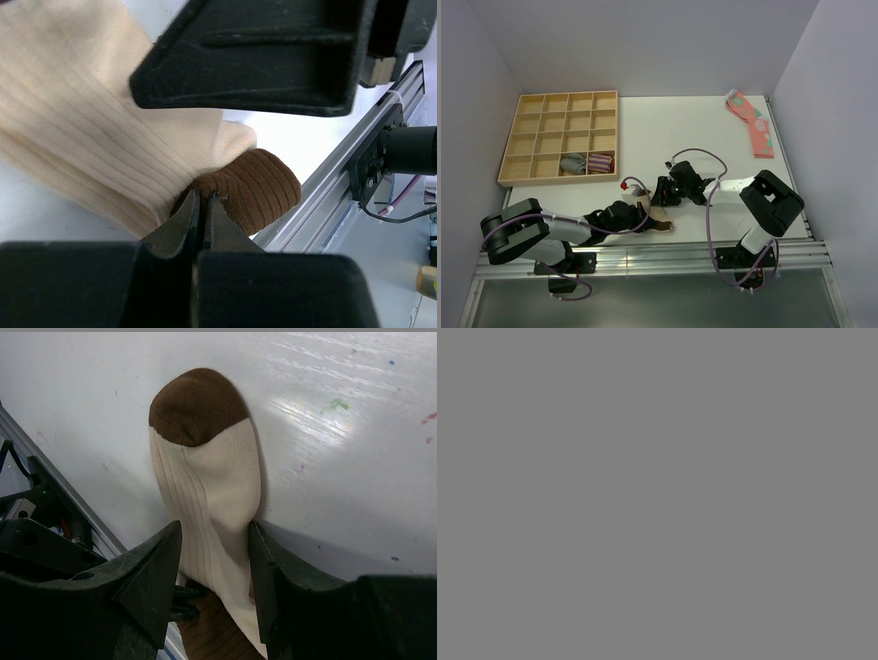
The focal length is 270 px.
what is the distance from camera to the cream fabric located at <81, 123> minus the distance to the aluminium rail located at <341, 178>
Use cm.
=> -19.0
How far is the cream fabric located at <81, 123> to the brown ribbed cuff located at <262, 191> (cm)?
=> 10.0
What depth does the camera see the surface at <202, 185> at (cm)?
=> 14.9
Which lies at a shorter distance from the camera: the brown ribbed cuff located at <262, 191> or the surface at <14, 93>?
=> surface at <14, 93>
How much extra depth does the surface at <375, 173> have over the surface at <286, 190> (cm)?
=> 17.5
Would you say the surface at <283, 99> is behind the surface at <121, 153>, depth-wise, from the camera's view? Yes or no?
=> No
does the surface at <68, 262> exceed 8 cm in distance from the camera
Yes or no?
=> No
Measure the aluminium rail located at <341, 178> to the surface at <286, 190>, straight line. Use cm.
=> 17.7
